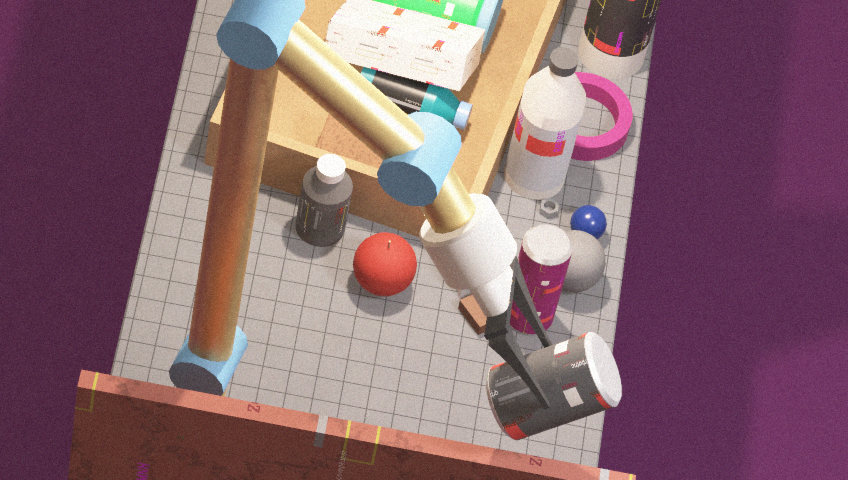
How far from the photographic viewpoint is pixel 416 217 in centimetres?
395.9

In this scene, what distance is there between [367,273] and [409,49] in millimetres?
271

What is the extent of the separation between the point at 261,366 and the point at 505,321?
54.5 cm

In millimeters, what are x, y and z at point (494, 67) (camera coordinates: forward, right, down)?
(4136, 79, -194)

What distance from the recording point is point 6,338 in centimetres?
474.7

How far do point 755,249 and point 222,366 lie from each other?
60.26 inches

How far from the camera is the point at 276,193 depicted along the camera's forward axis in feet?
13.103

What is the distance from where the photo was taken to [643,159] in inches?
199.37

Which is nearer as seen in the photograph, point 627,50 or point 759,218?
point 627,50

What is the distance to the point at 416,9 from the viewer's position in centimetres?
408.6

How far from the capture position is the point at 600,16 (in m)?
4.086

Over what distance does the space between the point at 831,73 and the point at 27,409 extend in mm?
1278

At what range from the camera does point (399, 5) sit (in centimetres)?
408.9

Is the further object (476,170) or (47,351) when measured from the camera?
(47,351)

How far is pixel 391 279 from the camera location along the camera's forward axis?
3888 mm

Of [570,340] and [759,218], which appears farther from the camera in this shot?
[759,218]

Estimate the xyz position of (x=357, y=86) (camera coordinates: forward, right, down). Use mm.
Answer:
(3265, -59, -136)
